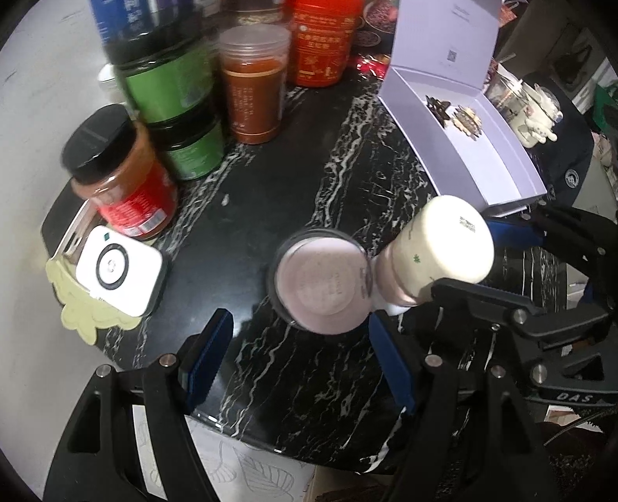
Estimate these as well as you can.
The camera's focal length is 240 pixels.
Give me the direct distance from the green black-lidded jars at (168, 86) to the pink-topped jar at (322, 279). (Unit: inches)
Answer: 6.1
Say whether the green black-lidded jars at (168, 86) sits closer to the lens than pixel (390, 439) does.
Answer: yes
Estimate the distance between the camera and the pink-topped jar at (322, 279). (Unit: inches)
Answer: 5.2
